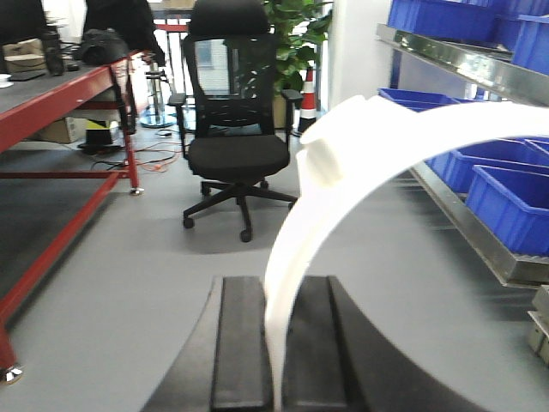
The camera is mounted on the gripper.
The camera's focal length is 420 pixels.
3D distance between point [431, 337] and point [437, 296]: 0.23 m
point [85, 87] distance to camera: 1.89 m
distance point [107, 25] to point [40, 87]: 0.92 m
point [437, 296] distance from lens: 1.68 m
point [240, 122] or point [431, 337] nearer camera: Point [431, 337]
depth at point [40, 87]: 1.70 m
